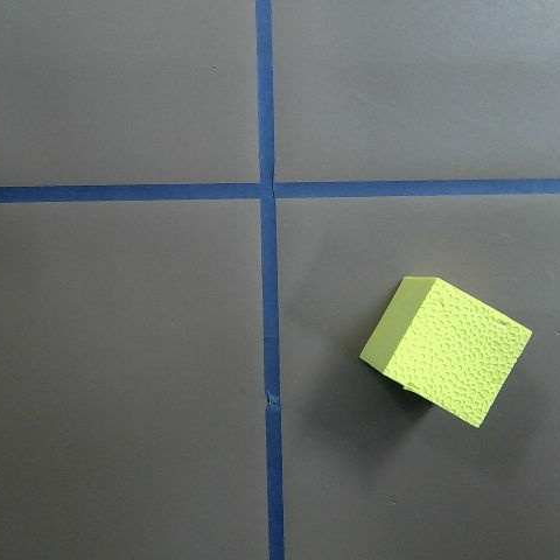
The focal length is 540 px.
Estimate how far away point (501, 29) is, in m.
0.352
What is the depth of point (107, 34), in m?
0.337
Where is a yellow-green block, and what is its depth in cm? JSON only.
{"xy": [448, 351], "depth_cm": 29.0}
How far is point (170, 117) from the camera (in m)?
0.340
